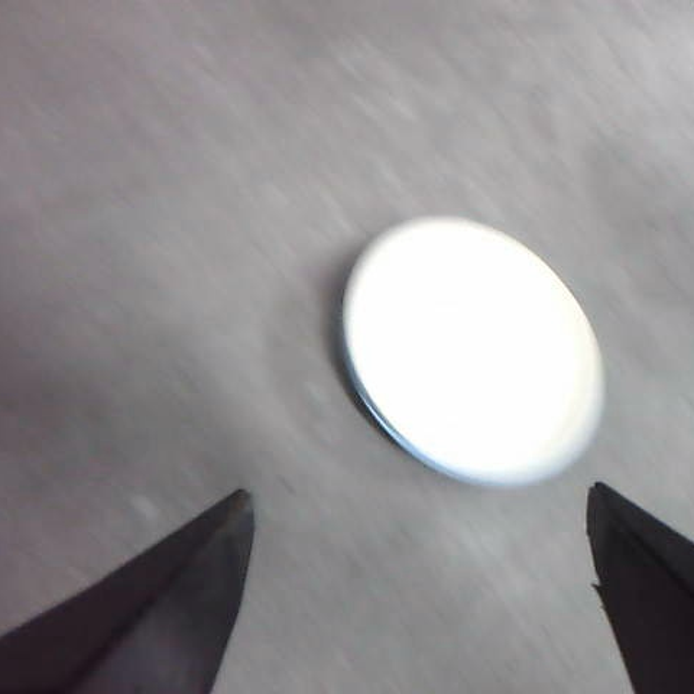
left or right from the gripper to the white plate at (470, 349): right
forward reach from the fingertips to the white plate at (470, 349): 36.6 centimetres
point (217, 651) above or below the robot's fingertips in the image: below
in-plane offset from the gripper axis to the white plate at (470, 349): right by 3.5 centimetres, then down by 10.6 centimetres
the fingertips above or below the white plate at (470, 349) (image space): below
